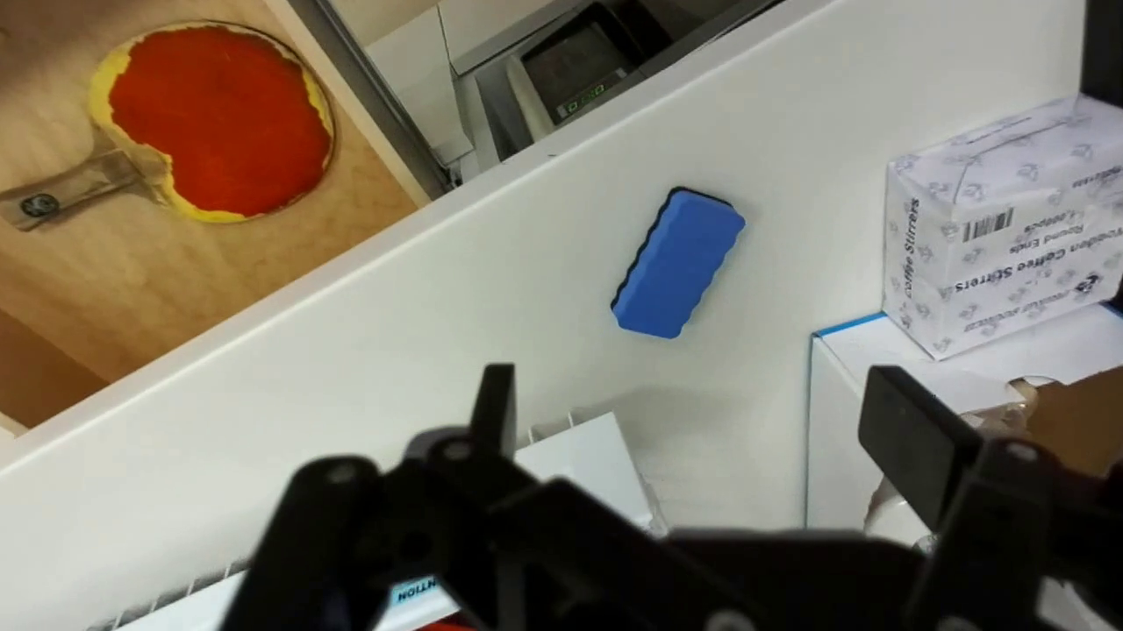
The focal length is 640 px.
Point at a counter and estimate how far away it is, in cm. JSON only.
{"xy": [421, 316], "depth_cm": 44.6}
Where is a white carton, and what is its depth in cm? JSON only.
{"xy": [839, 438], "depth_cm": 54.6}
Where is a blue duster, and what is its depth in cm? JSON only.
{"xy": [678, 262], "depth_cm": 43.5}
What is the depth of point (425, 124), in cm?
64.0
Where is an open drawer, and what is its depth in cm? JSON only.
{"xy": [282, 245], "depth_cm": 56.8}
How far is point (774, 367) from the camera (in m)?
0.55
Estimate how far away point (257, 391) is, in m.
0.45
